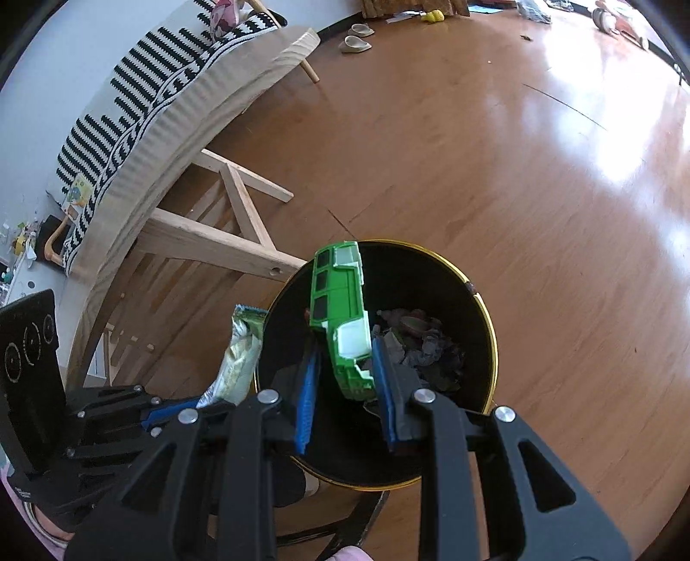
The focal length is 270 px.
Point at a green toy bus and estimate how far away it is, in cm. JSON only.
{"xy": [342, 319], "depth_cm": 11.0}
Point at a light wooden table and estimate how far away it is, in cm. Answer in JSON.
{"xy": [181, 143], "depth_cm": 13.8}
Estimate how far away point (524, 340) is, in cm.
39.4
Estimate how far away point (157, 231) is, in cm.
24.3
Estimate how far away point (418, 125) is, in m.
0.66
